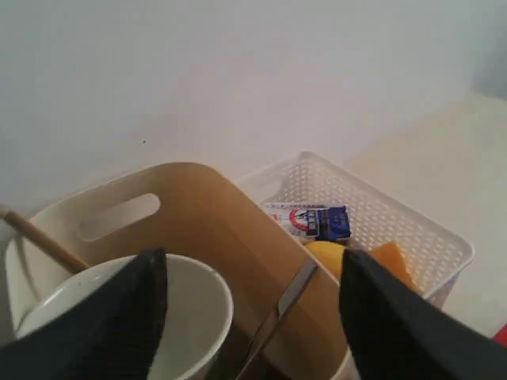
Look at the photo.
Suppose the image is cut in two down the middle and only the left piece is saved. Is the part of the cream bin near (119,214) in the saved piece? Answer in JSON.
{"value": "yes"}
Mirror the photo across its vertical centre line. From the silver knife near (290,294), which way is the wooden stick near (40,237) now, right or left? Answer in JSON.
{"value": "right"}
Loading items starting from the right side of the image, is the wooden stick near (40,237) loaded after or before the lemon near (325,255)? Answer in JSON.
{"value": "after"}
